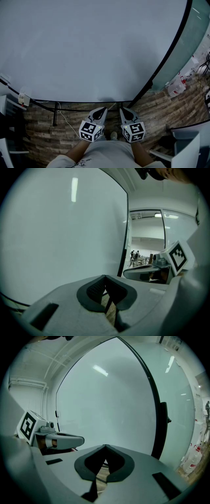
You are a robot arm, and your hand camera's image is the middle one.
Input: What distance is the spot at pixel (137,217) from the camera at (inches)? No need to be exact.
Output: 97 inches, roughly.
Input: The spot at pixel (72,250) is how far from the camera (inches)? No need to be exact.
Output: 6 inches from the camera.
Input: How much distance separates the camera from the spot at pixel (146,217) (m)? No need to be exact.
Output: About 2.32 meters from the camera.
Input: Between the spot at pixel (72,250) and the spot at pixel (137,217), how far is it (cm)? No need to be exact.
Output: It's about 384 centimeters.
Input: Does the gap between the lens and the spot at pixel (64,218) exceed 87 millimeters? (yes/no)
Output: yes
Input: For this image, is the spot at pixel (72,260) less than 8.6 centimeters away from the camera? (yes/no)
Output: no
